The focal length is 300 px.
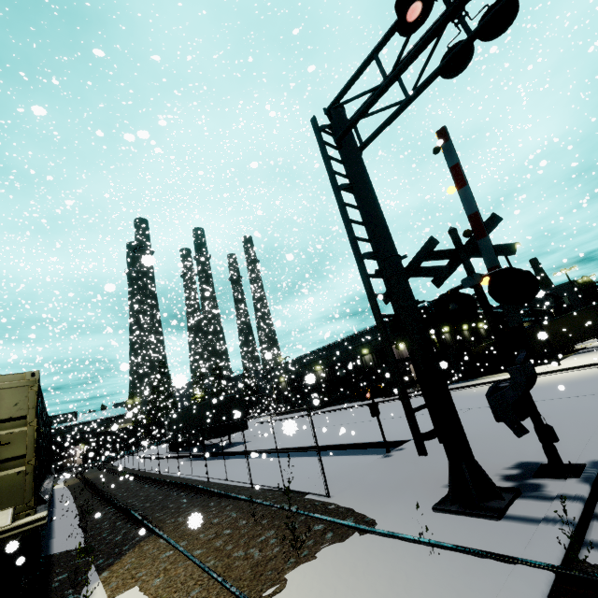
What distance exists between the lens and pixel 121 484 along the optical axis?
676 inches

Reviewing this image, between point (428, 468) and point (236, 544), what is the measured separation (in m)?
4.67

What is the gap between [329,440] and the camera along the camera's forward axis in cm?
1466

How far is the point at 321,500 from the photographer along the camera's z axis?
693 cm

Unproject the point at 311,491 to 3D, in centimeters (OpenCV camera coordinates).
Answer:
(35, 537, 837)

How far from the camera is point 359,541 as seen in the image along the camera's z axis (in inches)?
187

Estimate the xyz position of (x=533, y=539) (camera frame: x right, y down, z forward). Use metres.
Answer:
(2.92, 2.99, 3.72)

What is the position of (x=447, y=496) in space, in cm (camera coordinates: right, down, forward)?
(266, 355, 538)

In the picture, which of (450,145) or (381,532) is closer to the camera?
(381,532)

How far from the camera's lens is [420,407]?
581 cm

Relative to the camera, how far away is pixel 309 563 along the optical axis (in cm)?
445

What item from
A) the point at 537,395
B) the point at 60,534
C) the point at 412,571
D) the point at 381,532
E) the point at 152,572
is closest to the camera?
the point at 412,571

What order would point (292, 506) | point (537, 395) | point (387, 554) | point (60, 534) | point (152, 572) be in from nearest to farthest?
point (387, 554), point (152, 572), point (292, 506), point (60, 534), point (537, 395)

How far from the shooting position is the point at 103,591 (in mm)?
5523

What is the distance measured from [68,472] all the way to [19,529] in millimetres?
47267

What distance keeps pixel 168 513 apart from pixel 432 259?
10.5 metres

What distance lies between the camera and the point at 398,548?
431 centimetres

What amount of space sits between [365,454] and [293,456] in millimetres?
4818

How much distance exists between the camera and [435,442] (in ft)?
31.2

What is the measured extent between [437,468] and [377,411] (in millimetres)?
2952

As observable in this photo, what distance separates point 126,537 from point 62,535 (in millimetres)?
3884

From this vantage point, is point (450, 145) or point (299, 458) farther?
point (299, 458)
